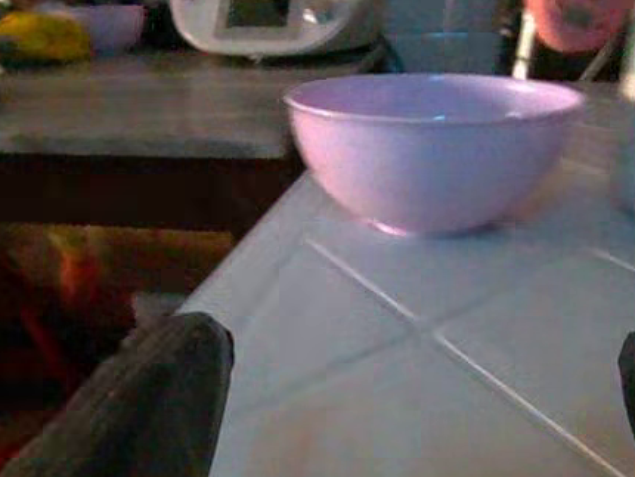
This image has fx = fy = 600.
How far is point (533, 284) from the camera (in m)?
0.240
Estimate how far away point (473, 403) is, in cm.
17.0
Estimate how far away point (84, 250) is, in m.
1.114
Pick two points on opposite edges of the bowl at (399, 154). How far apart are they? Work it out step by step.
Actual size ~ 12.3 cm
Endpoints: (301, 154), (560, 154)
Size in the image = 560 - 301 = 259 px
